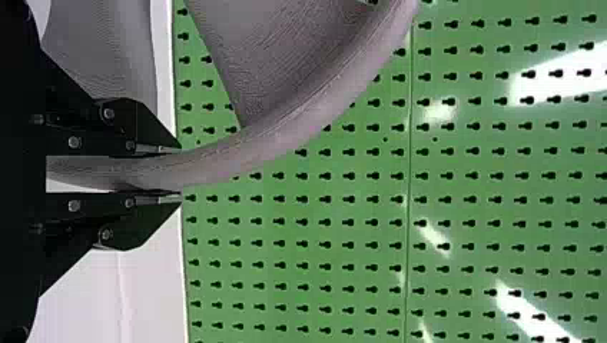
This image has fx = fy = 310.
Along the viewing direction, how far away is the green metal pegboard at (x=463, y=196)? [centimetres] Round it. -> 64 centimetres.
